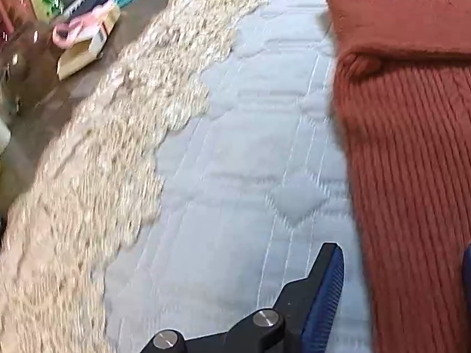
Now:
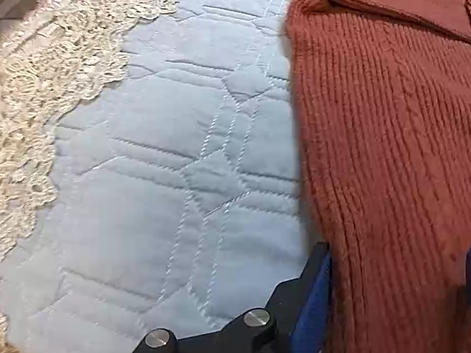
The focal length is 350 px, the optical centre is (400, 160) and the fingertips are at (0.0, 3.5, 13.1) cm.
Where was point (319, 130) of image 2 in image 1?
[389, 255]
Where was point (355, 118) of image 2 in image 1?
[432, 228]
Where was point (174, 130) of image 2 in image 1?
[223, 273]
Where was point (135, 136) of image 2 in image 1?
[183, 286]
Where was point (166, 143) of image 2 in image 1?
[216, 292]
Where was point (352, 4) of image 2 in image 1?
[410, 56]
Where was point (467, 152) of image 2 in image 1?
out of view
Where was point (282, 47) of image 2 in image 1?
[334, 135]
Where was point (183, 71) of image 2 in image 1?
[224, 190]
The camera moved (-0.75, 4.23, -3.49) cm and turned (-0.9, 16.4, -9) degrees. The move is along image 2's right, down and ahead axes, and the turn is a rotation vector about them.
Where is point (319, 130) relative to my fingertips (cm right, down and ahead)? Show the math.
Match in image 1: (389, 255)
Lens distortion: small
Corrected for the turn = (389, 255) rotated by (0.9, -16.4, 9) degrees = (270, 243)
Shift in y = 243 − 130 = 113 px
Pixels from centre = 243 − 160 = 83 px
Depth = (focal length × move down − pixels from centre × move ahead) ÷ shift = (350 × 4.23 − 83 × (-3.49)) ÷ 113 = (1480.5 − (-289.67)) ÷ 113 = 1770.17 ÷ 113 = 15.7 cm
Right of the camera = (x − centre x) × depth ÷ focal length = (319 − 400) × 15.7 ÷ 350 = -3.6 cm
Down from the camera = (y − centre y) × depth ÷ focal length = (130 − 160) × 15.7 ÷ 350 = -1.3 cm
Offset = (right, down, depth) − fingertips = (-3.6, -1.3, 15.7) − (0.0, 3.5, 13.1) = (-3.6, -4.8, 2.6) cm
Would closing now pinch that exact spot? no
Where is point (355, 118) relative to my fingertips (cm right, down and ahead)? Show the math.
Match in image 1: (432, 228)
Lens distortion: small
Corrected for the turn = (432, 228) rotated by (0.9, -16.4, 9) degrees = (320, 220)
Shift in y = 220 − 118 = 102 px
Pixels from centre = 220 − 160 = 60 px
Depth = (focal length × move down − pixels from centre × move ahead) ÷ shift = (350 × 4.23 − 60 × (-3.49)) ÷ 102 = (1480.5 − (-209.4)) ÷ 102 = 1689.9 ÷ 102 = 16.6 cm
Right of the camera = (x − centre x) × depth ÷ focal length = (355 − 400) × 16.6 ÷ 350 = -2.1 cm
Down from the camera = (y − centre y) × depth ÷ focal length = (118 − 160) × 16.6 ÷ 350 = -2.0 cm
Offset = (right, down, depth) − fingertips = (-2.1, -2.0, 16.6) − (0.0, 3.5, 13.1) = (-2.1, -5.5, 3.5) cm
Would closing now pinch that exact spot? no
